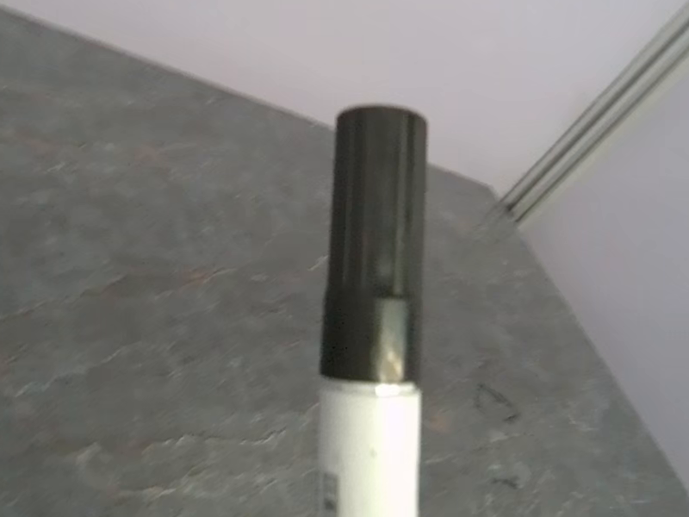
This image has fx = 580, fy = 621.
<question>Could you tell me the width of the black cap? Answer in m.</question>
<answer>roughly 0.012 m</answer>
<question>Compute the real length of the black cap. Answer in m.</question>
<answer>roughly 0.034 m</answer>
